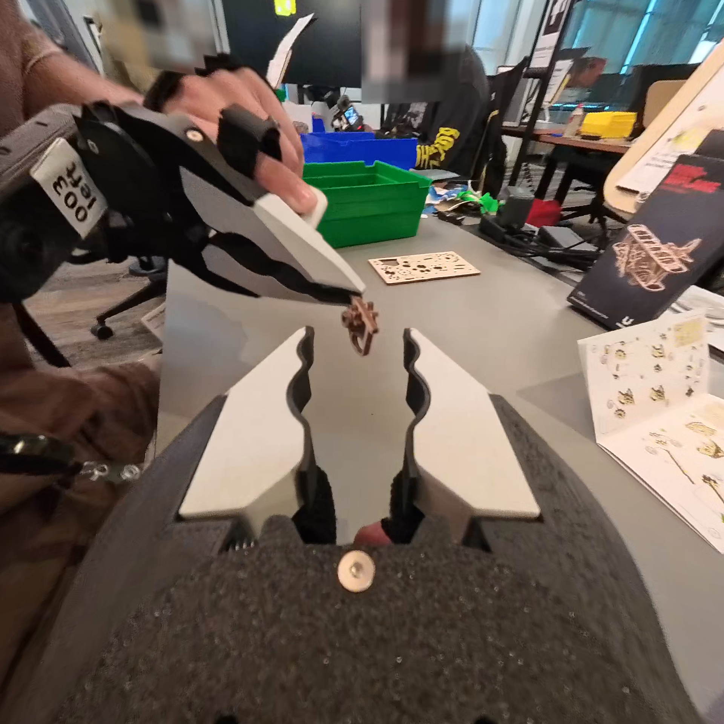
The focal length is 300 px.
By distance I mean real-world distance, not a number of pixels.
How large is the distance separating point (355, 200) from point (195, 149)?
421 millimetres

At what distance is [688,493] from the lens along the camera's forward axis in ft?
0.74

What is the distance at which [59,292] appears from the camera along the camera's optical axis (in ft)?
5.27

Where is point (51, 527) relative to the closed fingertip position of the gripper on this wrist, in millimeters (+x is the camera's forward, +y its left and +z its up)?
(57, 213, -129)

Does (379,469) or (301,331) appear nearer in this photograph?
(301,331)

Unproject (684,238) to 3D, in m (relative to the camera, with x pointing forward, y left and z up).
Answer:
(0.326, -0.345, 0.133)

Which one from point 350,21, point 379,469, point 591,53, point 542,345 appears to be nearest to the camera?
point 379,469

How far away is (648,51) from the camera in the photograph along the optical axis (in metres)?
4.50

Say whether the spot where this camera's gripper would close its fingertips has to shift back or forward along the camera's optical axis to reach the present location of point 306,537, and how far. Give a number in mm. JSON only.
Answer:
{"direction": "forward", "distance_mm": 43}

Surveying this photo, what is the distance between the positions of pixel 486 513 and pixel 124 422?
1.257ft

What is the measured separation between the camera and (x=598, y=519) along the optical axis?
0.06m

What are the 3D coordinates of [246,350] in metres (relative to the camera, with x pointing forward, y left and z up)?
(0.332, 0.126, 0.013)

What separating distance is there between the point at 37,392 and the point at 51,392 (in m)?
0.01

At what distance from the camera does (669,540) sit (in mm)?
203

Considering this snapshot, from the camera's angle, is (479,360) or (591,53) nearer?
(479,360)

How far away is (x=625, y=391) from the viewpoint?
0.27 meters

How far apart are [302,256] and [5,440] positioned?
19.2cm

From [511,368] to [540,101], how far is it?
42.34 inches

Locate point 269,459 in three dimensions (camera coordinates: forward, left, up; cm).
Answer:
(7.3, 2.2, -2.3)

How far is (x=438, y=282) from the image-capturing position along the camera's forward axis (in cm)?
47.4

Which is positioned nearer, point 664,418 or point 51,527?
point 51,527

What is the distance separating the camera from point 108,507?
0.24 meters

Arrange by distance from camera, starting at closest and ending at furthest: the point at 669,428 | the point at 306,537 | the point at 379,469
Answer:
the point at 306,537 → the point at 379,469 → the point at 669,428

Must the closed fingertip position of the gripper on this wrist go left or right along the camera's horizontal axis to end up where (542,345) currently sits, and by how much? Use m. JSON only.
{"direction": "right", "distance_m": 0.215}

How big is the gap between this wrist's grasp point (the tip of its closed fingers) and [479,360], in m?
0.23

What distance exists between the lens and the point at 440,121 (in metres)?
1.16

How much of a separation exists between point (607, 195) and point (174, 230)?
1.773ft
